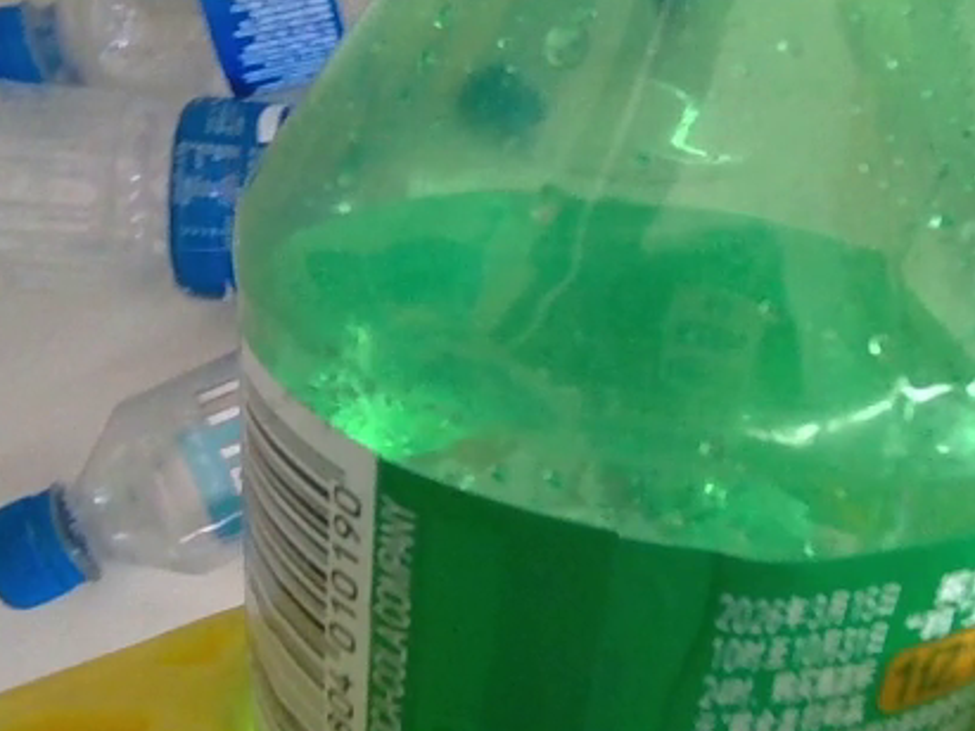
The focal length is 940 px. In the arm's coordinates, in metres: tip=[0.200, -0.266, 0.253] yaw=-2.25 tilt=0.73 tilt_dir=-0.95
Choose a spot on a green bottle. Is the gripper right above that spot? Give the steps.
Green bottle: pixel (748, 580)
Going straight down, the gripper lands at: (598, 652)
Gap right in the picture ~ -0.005 m (as if seen from straight overhead; perspective puts the point's pixel right of the landing spot)
Gap up in the picture ~ 0.009 m
Picture right, in the arm's axes = (cos(yaw), sin(yaw)) = (cos(-2.25), sin(-2.25)) = (-0.628, -0.778)
Picture up, in the arm's axes = (-sin(yaw), cos(yaw)) = (0.778, -0.628)
Move = gap right * picture right + gap up * picture up = -0.005 * (-0.628, -0.778) + 0.009 * (0.778, -0.628) = (0.010, -0.002) m
Goal = tip + move = (0.200, -0.266) + (0.010, -0.002) = (0.210, -0.268) m
Length of the move = sqrt(0.010**2 + (-0.002)**2) = 0.010 m
Lined up (within 0.02 m)? 0.010 < 0.02, so yes
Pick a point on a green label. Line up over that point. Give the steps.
Green label: pixel (499, 687)
Going straight down, the gripper lands at: (598, 652)
Gap right in the picture ~ -0.016 m
Gap up in the picture ~ 0.004 m
Picture right, in the arm's axes = (cos(yaw), sin(yaw)) = (cos(-2.25), sin(-2.25)) = (-0.628, -0.778)
Picture up, in the arm's axes = (-sin(yaw), cos(yaw)) = (0.778, -0.628)
Move = gap right * picture right + gap up * picture up = -0.016 * (-0.628, -0.778) + 0.004 * (0.778, -0.628) = (0.013, 0.010) m
Goal = tip + move = (0.200, -0.266) + (0.013, 0.010) = (0.213, -0.256) m
Length of the move = sqrt(0.013**2 + 0.010**2) = 0.016 m
Lined up to begin with (within 0.02 m)? 0.016 < 0.02, so yes
